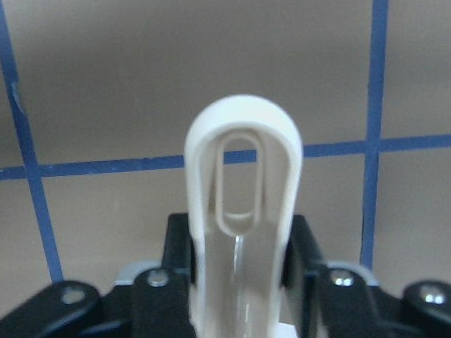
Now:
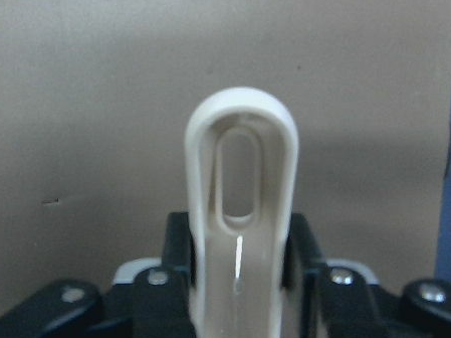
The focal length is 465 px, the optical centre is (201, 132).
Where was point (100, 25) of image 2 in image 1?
out of view
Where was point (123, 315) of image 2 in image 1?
on the gripper
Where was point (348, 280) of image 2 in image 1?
on the gripper
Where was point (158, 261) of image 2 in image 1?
on the gripper
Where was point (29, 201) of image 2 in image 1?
out of view
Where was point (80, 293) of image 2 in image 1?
on the gripper
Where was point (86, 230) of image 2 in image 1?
out of view
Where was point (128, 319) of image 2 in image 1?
on the gripper
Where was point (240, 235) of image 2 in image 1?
moved
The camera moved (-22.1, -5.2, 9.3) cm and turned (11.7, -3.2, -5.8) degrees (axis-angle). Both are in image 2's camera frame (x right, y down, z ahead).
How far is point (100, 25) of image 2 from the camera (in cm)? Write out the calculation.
Same point in image 1: out of view, so can't triangulate
Estimated depth ≈ 22.5 cm
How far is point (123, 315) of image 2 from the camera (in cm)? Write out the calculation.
Same point in image 1: it moves with the camera, so can't triangulate
Estimated depth ≈ 10.5 cm
